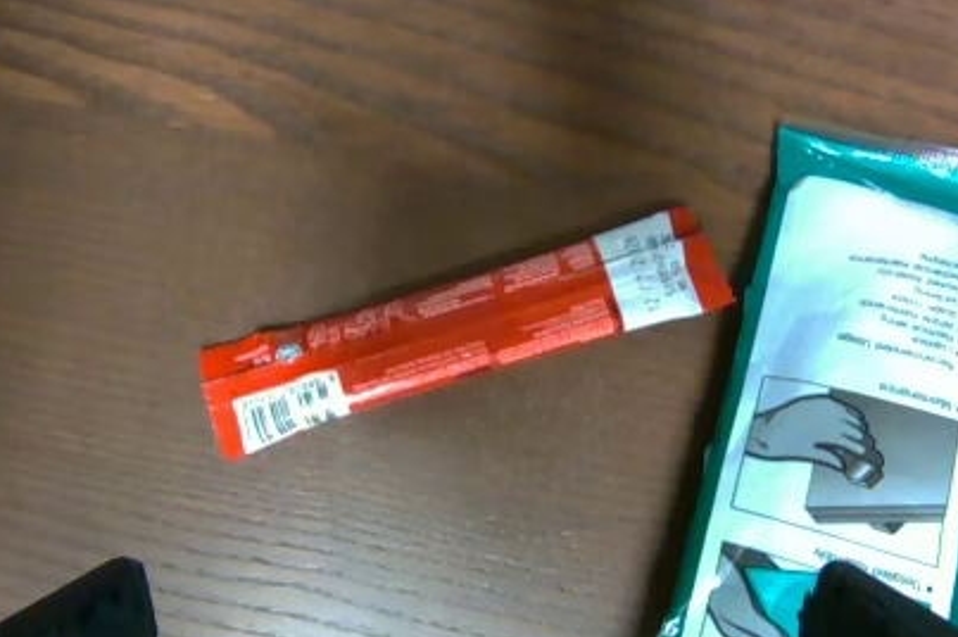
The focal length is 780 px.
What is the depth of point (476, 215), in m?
0.240
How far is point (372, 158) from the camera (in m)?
0.241
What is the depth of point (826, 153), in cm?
23.5
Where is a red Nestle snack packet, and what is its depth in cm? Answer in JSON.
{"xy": [293, 376], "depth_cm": 22.9}
